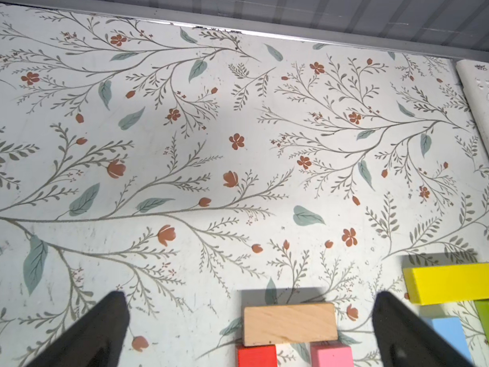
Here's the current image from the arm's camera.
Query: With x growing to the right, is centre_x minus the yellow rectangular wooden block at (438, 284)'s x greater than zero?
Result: No.
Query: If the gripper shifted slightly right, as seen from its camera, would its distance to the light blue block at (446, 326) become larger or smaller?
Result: Smaller.
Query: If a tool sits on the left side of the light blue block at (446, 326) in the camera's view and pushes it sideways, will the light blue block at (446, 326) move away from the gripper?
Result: Yes.
